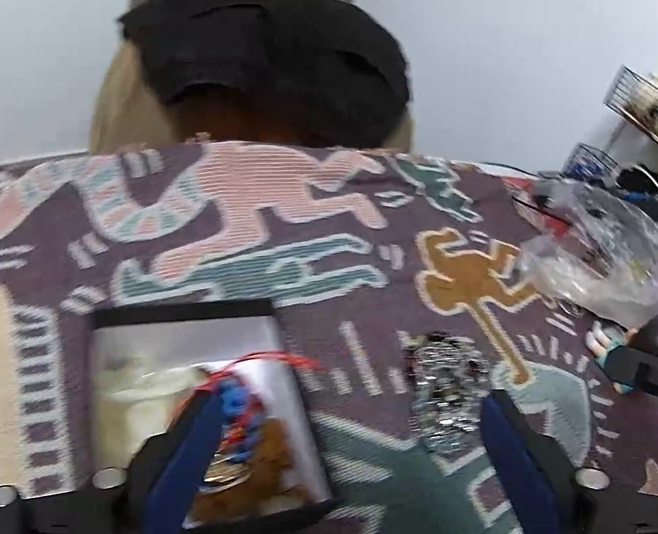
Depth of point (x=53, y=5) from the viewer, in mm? 967
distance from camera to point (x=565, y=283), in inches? 14.5
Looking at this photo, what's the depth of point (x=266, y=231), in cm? 36.1
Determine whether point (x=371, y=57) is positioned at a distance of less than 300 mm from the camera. Nope
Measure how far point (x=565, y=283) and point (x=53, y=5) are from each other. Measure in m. 1.637
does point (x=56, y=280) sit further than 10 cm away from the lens Yep
